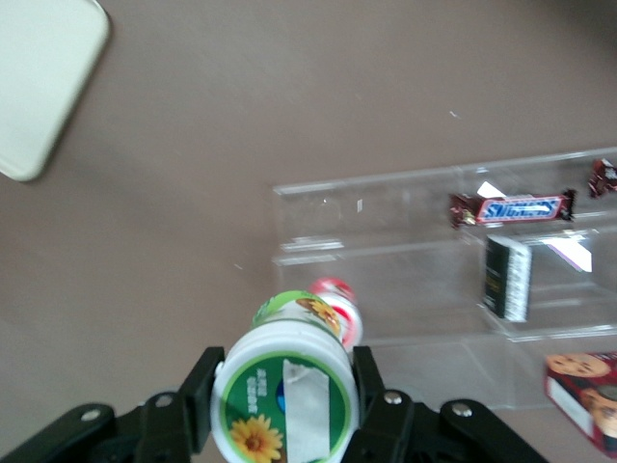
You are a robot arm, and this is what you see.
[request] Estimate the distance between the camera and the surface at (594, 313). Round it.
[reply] The surface at (594, 313) sits about 46 centimeters away.
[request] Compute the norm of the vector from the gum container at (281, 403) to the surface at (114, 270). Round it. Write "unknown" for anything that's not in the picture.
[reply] My estimate is 48 centimeters.
